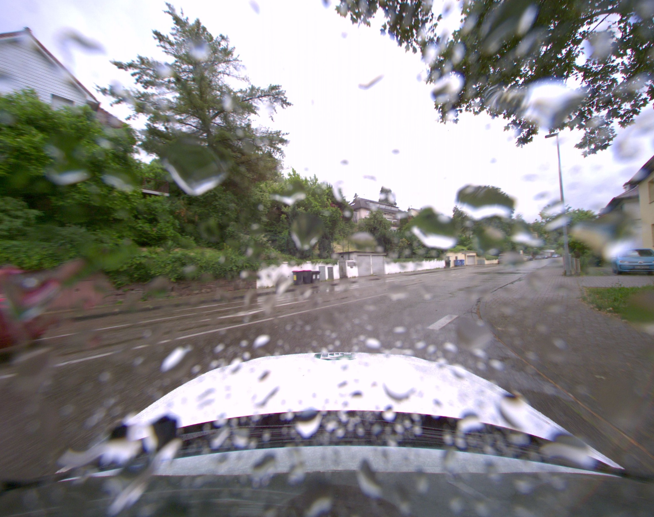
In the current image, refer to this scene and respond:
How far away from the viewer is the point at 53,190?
11.6 m

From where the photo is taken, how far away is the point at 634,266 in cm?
1323

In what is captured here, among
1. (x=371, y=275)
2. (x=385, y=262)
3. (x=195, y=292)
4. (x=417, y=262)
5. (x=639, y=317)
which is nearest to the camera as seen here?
(x=639, y=317)

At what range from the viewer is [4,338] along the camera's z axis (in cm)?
418

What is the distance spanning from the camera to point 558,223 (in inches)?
1061

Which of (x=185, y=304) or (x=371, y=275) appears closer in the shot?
(x=185, y=304)

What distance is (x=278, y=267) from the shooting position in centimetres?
1794

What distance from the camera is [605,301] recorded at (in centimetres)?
606

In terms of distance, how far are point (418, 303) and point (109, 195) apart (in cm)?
1537

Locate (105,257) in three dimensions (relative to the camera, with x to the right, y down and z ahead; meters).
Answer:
(-9.33, -0.04, 10.77)

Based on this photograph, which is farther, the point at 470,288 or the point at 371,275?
the point at 371,275

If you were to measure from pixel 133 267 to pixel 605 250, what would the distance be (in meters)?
41.9

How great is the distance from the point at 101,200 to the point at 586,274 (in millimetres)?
26061

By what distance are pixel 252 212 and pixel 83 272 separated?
71.9 feet

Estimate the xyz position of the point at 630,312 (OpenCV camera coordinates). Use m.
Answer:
(6.17, 1.09, 5.03)

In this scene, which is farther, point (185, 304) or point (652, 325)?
point (185, 304)

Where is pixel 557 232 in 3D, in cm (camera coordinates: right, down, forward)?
(2773, -313, 2974)

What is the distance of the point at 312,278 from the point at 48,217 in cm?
1464

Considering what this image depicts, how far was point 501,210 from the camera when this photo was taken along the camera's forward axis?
72299 mm

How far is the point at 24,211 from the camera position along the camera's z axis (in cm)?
1022

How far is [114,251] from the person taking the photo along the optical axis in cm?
1107

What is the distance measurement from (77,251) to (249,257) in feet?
26.8

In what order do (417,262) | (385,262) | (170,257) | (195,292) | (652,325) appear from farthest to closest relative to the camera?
(417,262)
(385,262)
(195,292)
(170,257)
(652,325)
